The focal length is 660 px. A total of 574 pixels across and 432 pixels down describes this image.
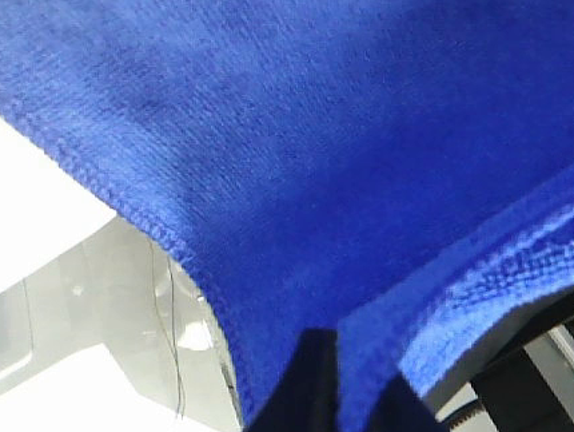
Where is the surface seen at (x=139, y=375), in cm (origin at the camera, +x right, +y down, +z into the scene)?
(-17.6, 19.0, 81.2)

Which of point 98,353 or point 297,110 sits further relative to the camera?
point 98,353

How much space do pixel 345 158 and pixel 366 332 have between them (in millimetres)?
47

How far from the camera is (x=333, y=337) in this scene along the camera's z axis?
0.111 m

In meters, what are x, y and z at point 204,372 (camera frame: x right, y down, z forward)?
(-0.118, 0.227, 0.976)

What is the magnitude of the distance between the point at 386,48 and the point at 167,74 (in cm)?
4.6

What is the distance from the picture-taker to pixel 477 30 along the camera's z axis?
0.140m

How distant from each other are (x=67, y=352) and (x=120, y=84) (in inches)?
26.15

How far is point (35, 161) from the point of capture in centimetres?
13.6

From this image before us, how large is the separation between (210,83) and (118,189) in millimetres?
28

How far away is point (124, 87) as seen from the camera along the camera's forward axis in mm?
129

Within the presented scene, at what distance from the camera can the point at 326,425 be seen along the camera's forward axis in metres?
0.086

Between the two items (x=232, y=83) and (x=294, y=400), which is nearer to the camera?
(x=294, y=400)

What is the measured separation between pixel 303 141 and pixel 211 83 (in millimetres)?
22

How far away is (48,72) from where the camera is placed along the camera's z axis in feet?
0.406

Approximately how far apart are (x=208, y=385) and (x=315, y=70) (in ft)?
2.884

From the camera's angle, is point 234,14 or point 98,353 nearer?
point 234,14

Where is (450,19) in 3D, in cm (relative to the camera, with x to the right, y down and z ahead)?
(3.5, -4.2, 14.0)

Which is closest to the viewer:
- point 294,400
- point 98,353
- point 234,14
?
point 294,400

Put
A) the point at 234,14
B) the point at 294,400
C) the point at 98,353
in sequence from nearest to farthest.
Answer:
the point at 294,400
the point at 234,14
the point at 98,353

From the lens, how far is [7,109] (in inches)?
4.87

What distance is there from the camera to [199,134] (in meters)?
0.137

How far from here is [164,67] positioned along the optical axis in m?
0.130
